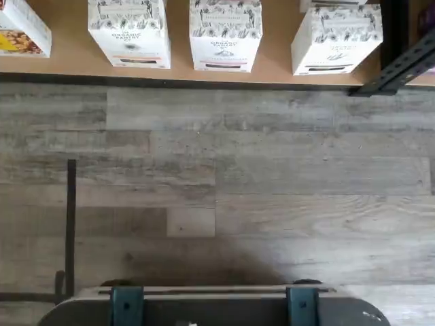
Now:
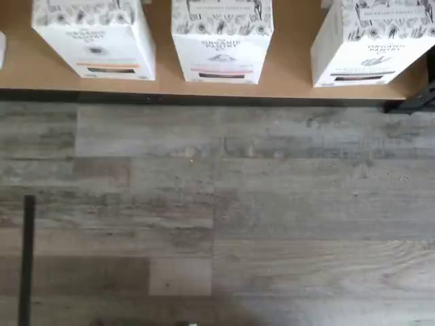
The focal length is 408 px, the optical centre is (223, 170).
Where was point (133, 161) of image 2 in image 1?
[152, 133]
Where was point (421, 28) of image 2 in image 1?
[367, 34]
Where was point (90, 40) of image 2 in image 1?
[128, 39]
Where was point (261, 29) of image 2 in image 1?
[253, 34]
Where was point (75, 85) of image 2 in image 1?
[108, 72]
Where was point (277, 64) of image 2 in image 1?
[265, 57]
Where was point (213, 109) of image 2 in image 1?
[215, 92]
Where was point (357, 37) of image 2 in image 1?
[322, 40]
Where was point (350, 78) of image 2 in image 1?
[320, 69]
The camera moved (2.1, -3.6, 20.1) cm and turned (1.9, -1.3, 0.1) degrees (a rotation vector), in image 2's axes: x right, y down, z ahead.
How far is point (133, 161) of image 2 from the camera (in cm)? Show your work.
Match in image 1: (152, 133)
Lens distortion: small
Without the rotation = (152, 133) rotated by (-1.9, 1.3, -0.1) degrees = (162, 147)
Shift in x = 162 - 133 = 29 px
Pixels from centre = 162 - 223 = -61 px
Depth = (focal length * move right - pixels from centre * move ahead) / shift = (408 * 2.1 - (-61) * 20.1) / 29 = (856.8 - (-1226.1)) / 29 = 2082.9 / 29 = 71.8 cm
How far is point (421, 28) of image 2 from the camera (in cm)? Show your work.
Match in image 1: (367, 34)
Lens distortion: small
Without the rotation = (367, 34) rotated by (-1.9, 1.3, -0.1) degrees = (376, 48)
Shift in x = 376 - 421 = -45 px
Pixels from centre = 376 - 223 = 153 px
Depth = (focal length * move right - pixels from centre * move ahead) / shift = (408 * 2.1 - 153 * 20.1) / (-45) = (856.8 - 3075.3) / (-45) = -2218.5 / (-45) = 49.3 cm
